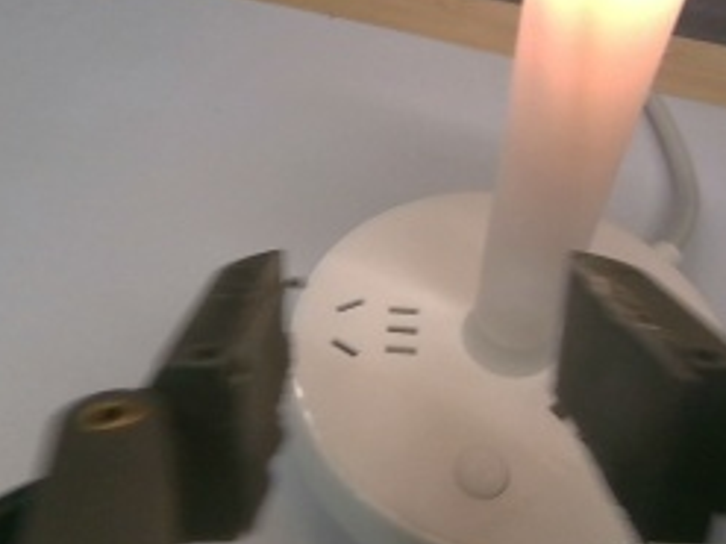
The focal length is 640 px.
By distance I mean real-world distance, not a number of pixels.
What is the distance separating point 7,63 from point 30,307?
16.2 centimetres

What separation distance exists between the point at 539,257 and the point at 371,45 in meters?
0.223

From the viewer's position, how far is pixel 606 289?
90 mm

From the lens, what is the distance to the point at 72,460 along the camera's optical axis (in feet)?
0.200

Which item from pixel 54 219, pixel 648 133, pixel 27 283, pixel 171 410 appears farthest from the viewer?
pixel 648 133

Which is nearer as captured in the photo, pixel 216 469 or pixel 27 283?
pixel 216 469

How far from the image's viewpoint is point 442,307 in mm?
174

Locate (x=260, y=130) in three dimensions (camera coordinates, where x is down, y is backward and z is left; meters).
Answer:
(-0.061, -0.275, 0.044)

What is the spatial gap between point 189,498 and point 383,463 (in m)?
0.077

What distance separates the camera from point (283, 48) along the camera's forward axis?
1.052 ft

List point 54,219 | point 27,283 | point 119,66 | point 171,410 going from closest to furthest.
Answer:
point 171,410 < point 27,283 < point 54,219 < point 119,66

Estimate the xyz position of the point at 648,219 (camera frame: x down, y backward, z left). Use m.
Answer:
(-0.020, -0.245, -0.109)

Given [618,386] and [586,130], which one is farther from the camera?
[586,130]

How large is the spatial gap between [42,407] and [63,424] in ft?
0.451

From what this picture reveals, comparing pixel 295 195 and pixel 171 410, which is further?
pixel 295 195

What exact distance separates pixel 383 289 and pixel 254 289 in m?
0.089

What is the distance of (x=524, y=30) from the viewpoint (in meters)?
0.107

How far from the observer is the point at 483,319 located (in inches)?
6.25

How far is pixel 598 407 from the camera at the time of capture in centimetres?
8.7

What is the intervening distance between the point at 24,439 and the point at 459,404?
0.401 feet

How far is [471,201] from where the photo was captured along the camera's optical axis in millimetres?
201

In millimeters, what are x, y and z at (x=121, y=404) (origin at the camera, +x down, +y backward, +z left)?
(14, -69, 26)

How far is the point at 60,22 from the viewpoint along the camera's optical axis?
33.5 cm
